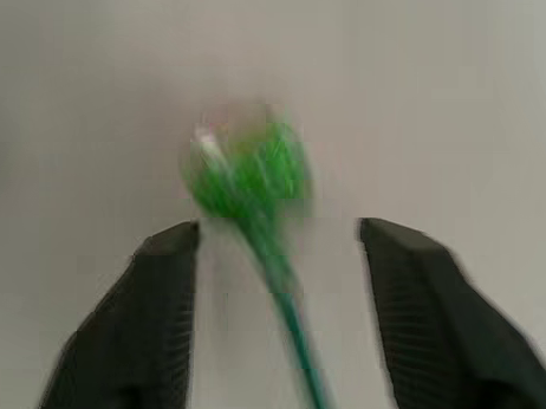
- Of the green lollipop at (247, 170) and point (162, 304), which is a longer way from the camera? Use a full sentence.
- Of the green lollipop at (247, 170) and point (162, 304), the one with the larger depth is the green lollipop at (247, 170).
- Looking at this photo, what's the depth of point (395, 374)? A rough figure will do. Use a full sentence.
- Seen from the camera, point (395, 374) lies at a depth of 81 mm.
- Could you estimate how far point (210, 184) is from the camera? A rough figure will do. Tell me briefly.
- In camera coordinates, point (210, 184) has a depth of 95 mm.
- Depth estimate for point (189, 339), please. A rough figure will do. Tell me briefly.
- Point (189, 339) lies at roughly 83 mm from the camera.
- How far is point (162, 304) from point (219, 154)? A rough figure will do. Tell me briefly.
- Point (162, 304) and point (219, 154) are 39 mm apart.
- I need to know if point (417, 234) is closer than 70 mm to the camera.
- No
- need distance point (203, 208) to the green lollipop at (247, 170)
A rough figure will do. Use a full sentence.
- A straight line from point (203, 208) to the green lollipop at (247, 170) would be 13 mm long.
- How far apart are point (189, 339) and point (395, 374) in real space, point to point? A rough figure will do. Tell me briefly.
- The distance of point (189, 339) from point (395, 374) is about 36 mm.
